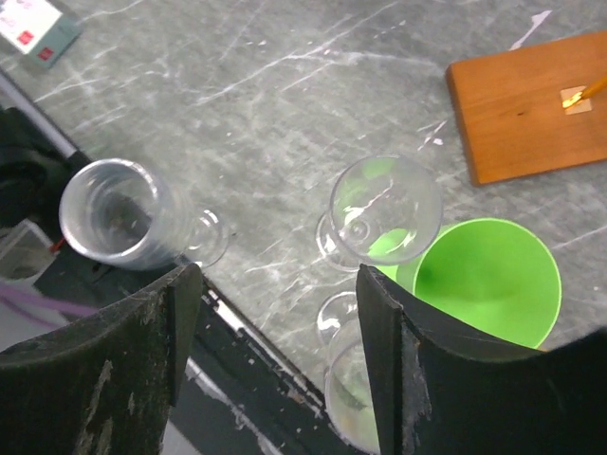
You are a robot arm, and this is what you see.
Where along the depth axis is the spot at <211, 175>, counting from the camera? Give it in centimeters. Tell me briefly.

Looks like 41.1cm.

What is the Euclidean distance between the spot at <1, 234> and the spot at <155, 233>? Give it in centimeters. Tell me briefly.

My estimate is 28.2cm.

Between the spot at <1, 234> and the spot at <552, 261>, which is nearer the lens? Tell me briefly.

The spot at <552, 261> is nearer the lens.

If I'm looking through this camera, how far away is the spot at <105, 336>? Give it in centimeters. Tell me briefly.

Somewhere near 8.1cm.

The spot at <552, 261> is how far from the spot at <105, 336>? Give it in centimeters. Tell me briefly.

I get 23.3cm.

